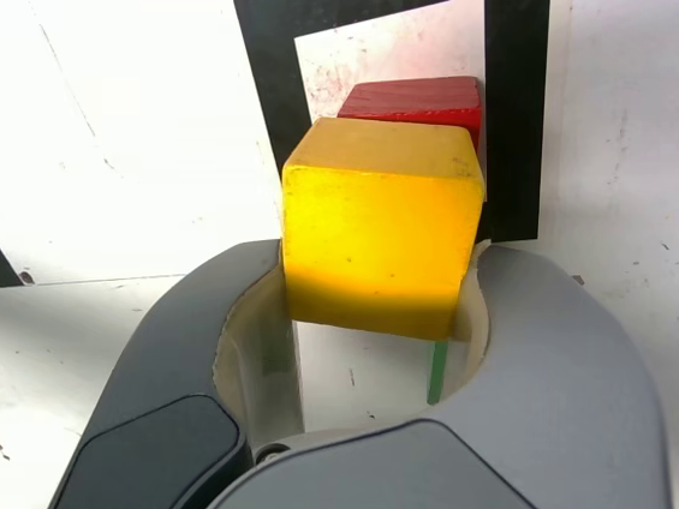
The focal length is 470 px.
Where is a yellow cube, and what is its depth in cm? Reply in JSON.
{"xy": [383, 197], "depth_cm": 9.3}
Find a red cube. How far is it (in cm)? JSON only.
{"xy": [423, 101], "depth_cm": 13.6}
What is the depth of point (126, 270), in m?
0.245
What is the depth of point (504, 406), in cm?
6.4
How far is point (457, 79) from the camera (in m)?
0.152
